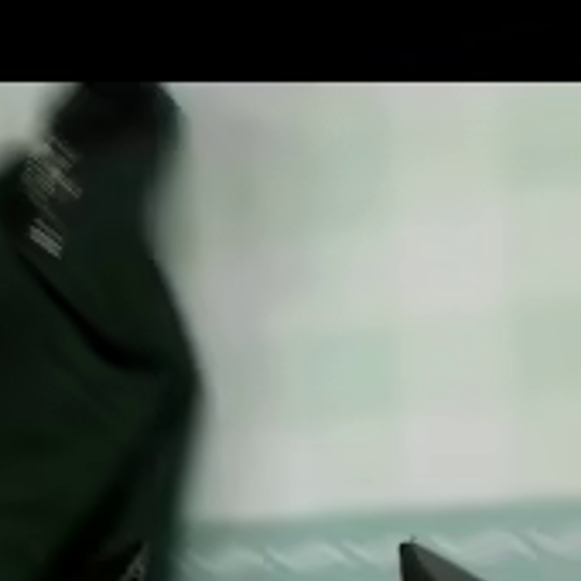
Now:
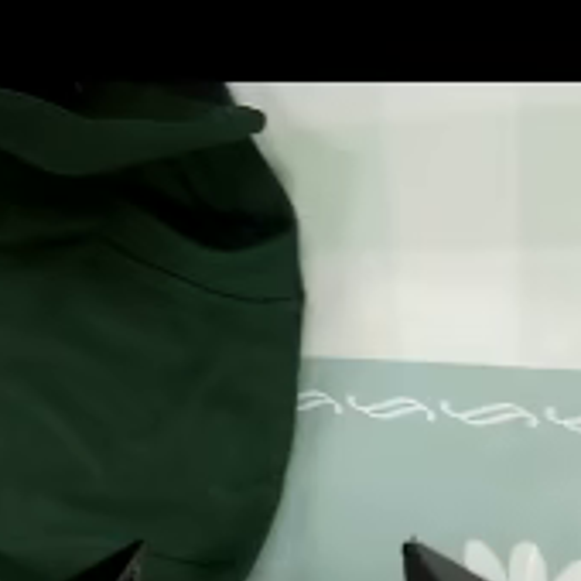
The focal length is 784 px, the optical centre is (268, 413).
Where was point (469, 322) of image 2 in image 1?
[477, 470]
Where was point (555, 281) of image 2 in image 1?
[546, 426]
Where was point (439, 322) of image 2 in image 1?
[450, 473]
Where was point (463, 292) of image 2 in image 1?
[469, 443]
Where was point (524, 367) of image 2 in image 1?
[530, 507]
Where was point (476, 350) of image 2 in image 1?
[486, 495]
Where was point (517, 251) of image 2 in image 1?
[512, 402]
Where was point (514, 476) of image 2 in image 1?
out of view
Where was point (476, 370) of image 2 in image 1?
[488, 515]
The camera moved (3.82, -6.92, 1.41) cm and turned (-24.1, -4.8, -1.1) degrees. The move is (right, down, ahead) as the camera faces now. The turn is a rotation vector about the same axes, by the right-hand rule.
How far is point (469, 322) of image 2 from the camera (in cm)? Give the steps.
Match in image 1: (477, 470)
Lens distortion: small
Corrected for the turn = (477, 470) rotated by (24.1, 4.8, 1.1) degrees = (567, 130)
Parallax in y = 130 − 322 = -192 px
Pixels from centre = 130 − 413 = -283 px
Depth = (focal length × move down − pixels from centre × move ahead) ÷ parallax = (784 × (-6.92) − (-283) × 1.41) ÷ (-192) = (-5425.28 − (-399.03)) ÷ (-192) = -5026.25 ÷ (-192) = 26.2 cm
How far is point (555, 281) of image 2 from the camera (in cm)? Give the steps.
Match in image 1: (546, 426)
Lens distortion: small
Corrected for the turn = (546, 426) rotated by (24.1, 4.8, 1.1) degrees = (655, 79)
Parallax in y = 79 − 281 = -202 px
Pixels from centre = 79 − 413 = -334 px
Depth = (focal length × move down − pixels from centre × move ahead) ÷ parallax = (784 × (-6.92) − (-334) × 1.41) ÷ (-202) = (-5425.28 − (-470.94)) ÷ (-202) = -4954.34 ÷ (-202) = 24.5 cm
